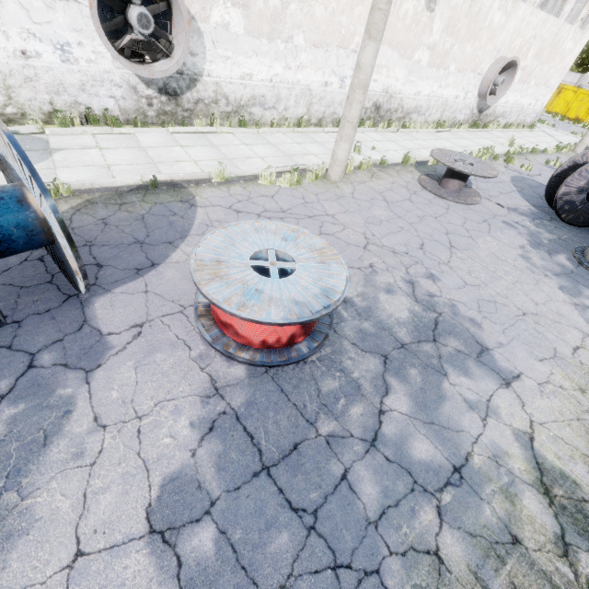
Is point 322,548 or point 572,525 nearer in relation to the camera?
point 322,548

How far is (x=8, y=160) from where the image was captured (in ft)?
10.5

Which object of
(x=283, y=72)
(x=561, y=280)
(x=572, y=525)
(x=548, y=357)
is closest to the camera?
(x=572, y=525)

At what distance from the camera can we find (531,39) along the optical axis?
1589 cm

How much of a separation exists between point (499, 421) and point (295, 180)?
655cm

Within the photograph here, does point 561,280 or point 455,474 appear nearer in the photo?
point 455,474

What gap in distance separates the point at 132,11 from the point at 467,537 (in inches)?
446

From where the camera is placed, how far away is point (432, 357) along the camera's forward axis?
14.3ft

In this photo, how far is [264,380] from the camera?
11.9ft

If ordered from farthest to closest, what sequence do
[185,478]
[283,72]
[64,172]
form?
[283,72]
[64,172]
[185,478]

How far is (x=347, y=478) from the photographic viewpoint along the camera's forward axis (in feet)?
9.89

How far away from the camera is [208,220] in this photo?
5918 mm

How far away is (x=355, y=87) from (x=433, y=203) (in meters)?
3.79

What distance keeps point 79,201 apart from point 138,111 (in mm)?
4742

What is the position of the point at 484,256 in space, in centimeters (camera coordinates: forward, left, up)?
(685, -442, 89)

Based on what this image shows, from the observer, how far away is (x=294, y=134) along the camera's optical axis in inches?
430

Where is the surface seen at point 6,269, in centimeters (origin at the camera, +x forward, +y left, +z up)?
(416, 406, 36)

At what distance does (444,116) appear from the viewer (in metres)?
16.2

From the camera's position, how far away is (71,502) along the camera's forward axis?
251cm

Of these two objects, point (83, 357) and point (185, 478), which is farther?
point (83, 357)

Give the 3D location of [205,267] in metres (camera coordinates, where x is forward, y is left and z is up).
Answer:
(3.59, 1.08, 0.33)

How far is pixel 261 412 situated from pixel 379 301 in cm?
280

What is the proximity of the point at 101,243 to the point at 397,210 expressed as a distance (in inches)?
265
